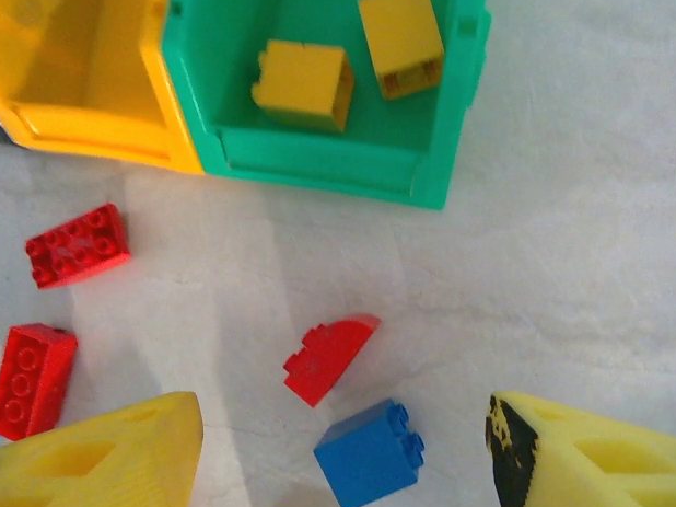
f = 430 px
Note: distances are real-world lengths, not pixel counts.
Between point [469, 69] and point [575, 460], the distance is 126mm.
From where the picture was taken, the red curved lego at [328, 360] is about 200mm away.
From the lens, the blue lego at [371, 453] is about 194mm away.
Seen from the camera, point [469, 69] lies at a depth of 147mm.
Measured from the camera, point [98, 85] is 266mm away.
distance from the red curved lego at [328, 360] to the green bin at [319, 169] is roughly 89mm
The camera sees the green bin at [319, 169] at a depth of 198mm.
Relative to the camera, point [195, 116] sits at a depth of 190mm.
